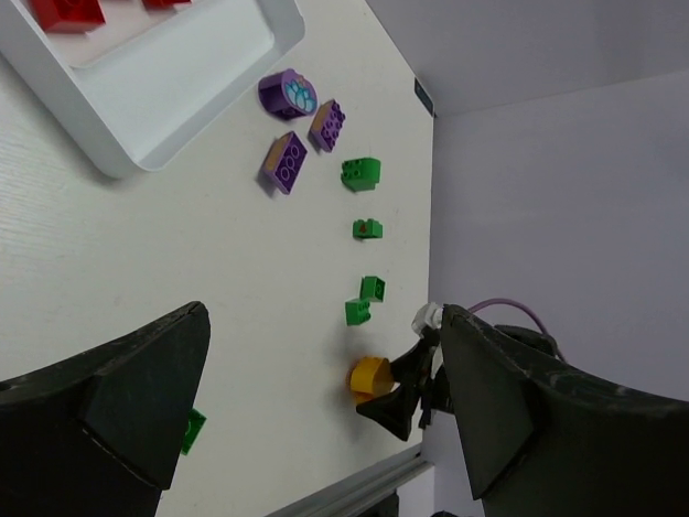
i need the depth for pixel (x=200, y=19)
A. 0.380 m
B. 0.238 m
A. 0.380 m
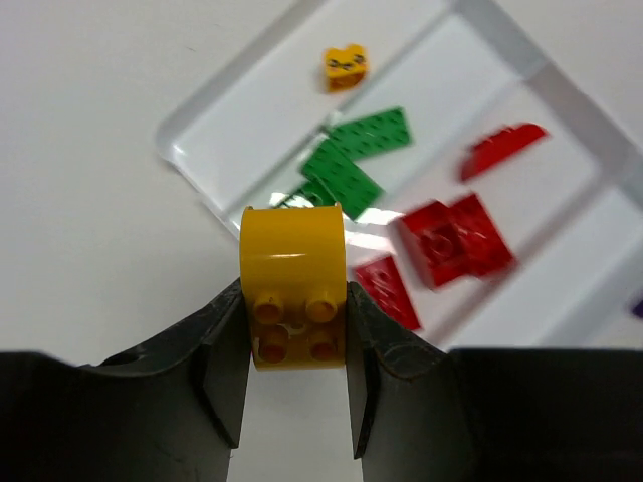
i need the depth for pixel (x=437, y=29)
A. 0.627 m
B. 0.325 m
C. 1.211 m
B. 0.325 m
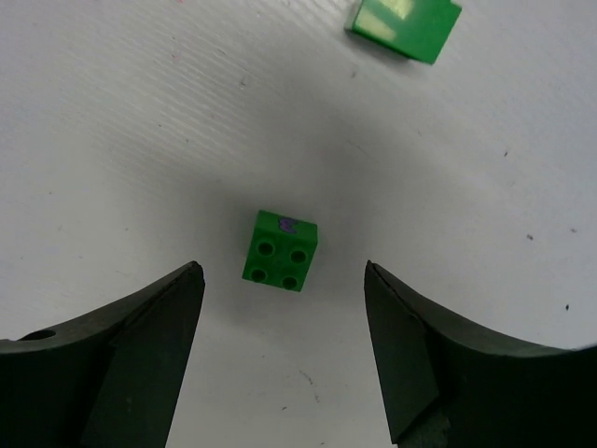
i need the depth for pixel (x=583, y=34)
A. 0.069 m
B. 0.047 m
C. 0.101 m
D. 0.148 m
D. 0.148 m
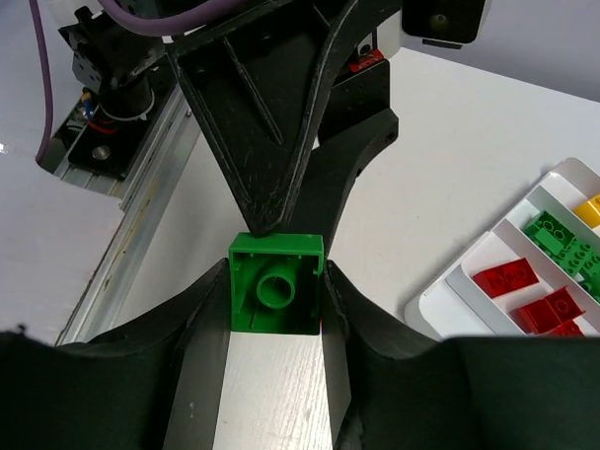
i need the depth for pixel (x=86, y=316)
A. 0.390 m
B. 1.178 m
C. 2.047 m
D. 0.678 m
A. 0.390 m
